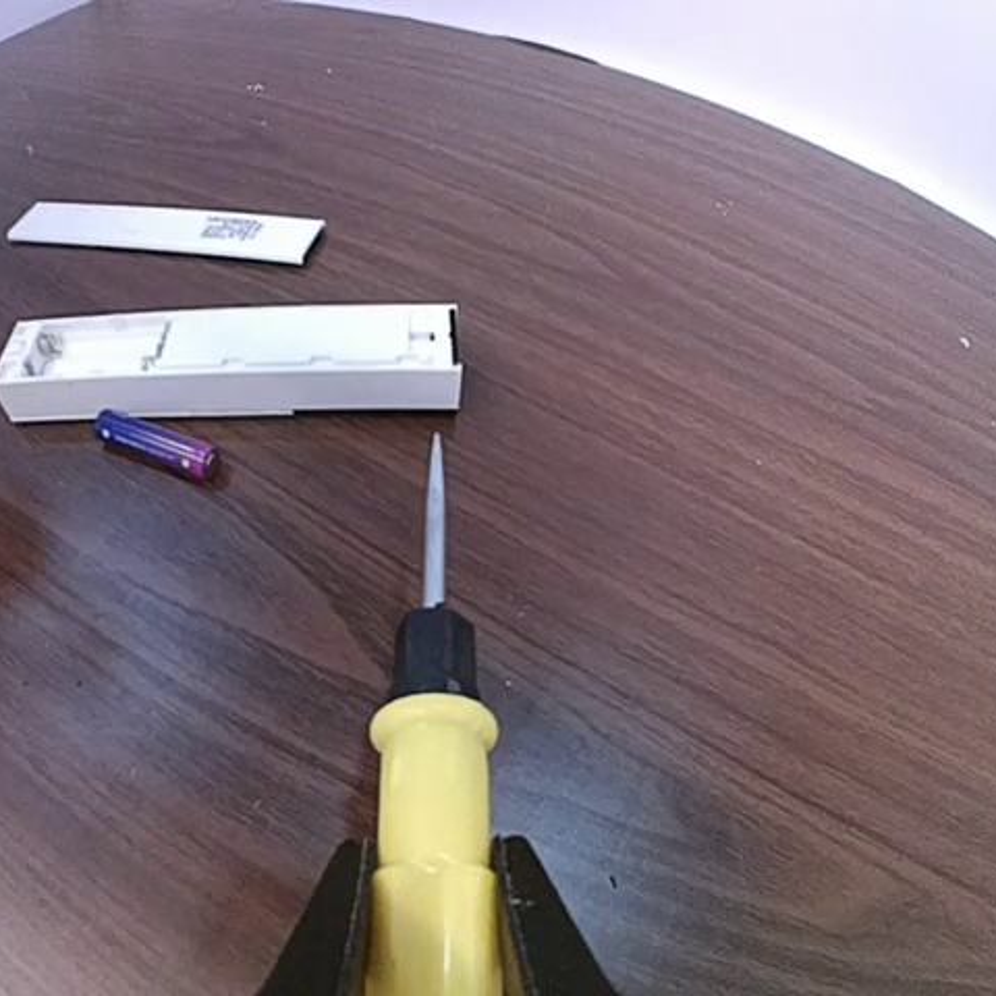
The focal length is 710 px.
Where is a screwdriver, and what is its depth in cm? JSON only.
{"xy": [436, 887], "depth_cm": 7.6}
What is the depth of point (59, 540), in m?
0.19
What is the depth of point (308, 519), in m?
0.20
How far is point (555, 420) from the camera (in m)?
0.22
